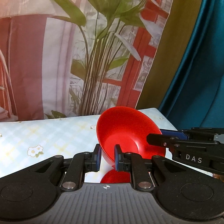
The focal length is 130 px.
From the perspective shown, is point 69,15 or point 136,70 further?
point 136,70

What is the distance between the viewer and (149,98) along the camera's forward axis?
2.063ft

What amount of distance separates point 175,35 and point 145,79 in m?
0.259

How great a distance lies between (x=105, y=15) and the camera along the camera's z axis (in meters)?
0.287

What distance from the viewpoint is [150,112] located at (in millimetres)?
539

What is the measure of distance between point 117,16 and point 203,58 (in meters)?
0.380

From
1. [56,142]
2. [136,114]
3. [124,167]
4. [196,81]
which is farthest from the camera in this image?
[196,81]

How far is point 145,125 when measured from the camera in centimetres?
22.3

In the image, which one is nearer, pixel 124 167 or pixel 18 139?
pixel 124 167

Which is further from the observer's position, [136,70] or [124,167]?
[136,70]

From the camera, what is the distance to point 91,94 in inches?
17.34

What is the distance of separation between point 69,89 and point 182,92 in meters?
0.493

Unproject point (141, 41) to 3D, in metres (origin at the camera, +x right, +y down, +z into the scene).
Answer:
(0.098, -0.232, 0.375)

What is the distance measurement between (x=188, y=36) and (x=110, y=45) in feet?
1.410

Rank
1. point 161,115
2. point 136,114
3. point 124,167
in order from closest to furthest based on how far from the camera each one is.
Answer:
point 124,167, point 136,114, point 161,115

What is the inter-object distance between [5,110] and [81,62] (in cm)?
31.4

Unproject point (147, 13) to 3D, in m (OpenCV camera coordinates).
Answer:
(0.116, -0.313, 0.312)

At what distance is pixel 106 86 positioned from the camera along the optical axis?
439 millimetres

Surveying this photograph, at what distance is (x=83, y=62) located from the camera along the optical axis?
35.9 cm

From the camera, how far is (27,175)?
0.187ft

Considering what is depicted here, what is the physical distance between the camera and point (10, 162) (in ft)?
0.693

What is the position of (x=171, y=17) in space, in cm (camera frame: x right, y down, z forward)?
(24.7, -38.7, 38.2)

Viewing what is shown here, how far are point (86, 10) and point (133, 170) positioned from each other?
36.6 centimetres
